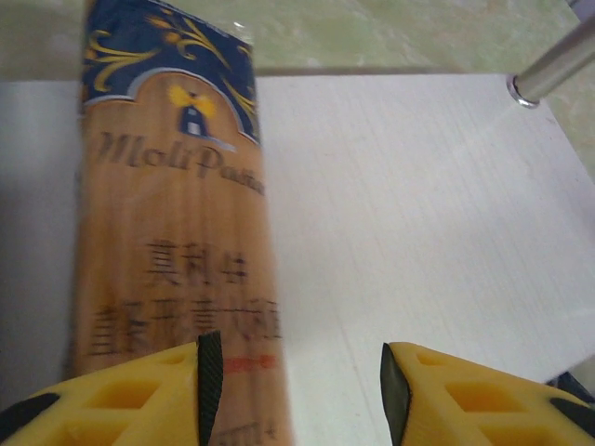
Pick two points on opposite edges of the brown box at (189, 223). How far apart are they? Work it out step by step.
Physical span ≈ 6.7 cm
Endpoints: (78, 223), (267, 223)
Apparent span = 267 - 78 = 189 px
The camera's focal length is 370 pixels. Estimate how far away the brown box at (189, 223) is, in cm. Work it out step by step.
Depth = focal length * physical span / apparent span = 370 * 6.7 / 189 = 13.1 cm
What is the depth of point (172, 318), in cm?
11.3
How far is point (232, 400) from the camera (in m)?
0.113
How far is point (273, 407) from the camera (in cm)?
12.0
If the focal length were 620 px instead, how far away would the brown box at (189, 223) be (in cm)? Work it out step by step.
Depth = focal length * physical span / apparent span = 620 * 6.7 / 189 = 22.0 cm
